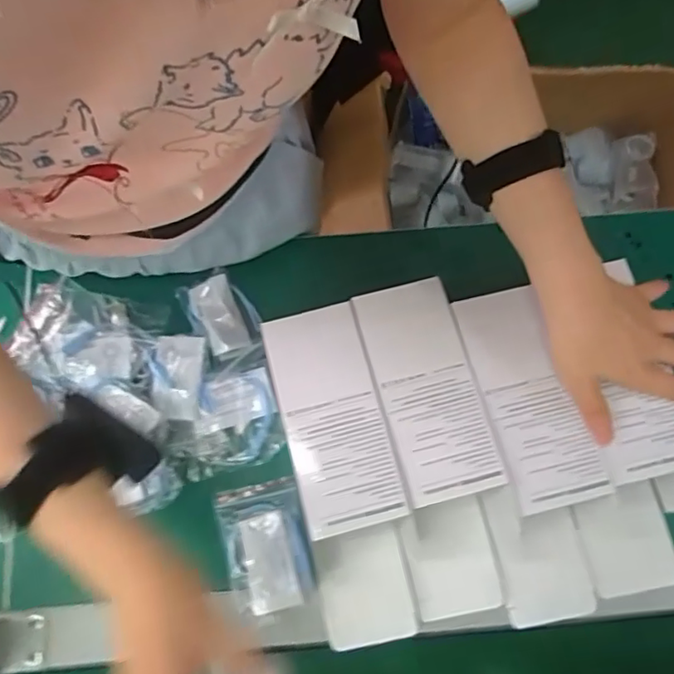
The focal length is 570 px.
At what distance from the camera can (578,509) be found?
467 mm

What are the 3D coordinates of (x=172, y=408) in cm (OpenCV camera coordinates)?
(-13.3, 5.8, 46.6)

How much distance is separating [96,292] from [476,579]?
0.394 m

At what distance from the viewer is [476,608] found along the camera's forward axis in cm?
44.7

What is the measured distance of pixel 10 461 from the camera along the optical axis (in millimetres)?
327

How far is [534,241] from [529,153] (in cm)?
5.6

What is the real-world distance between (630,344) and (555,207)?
105 millimetres

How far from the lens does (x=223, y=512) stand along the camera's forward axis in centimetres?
46.4

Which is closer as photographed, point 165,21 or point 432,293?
point 165,21

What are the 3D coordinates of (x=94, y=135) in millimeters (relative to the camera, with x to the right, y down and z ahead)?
(-95, -79, 224)

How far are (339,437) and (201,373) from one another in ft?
0.457

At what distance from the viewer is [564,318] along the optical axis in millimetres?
379

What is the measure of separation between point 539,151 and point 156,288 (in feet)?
1.075

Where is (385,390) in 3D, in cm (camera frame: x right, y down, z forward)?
(3.6, 3.9, 42.4)

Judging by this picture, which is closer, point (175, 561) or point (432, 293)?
point (175, 561)

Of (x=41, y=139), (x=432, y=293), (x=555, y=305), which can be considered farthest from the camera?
(x=432, y=293)

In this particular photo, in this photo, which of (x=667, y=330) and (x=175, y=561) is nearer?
(x=175, y=561)

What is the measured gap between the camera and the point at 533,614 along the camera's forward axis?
1.460ft

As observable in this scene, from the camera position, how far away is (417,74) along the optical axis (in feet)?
1.274

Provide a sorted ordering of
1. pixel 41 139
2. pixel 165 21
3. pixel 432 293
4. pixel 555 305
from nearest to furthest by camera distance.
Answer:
pixel 165 21
pixel 41 139
pixel 555 305
pixel 432 293

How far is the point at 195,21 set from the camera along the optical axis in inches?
7.49

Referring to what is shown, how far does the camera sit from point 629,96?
1.157 meters
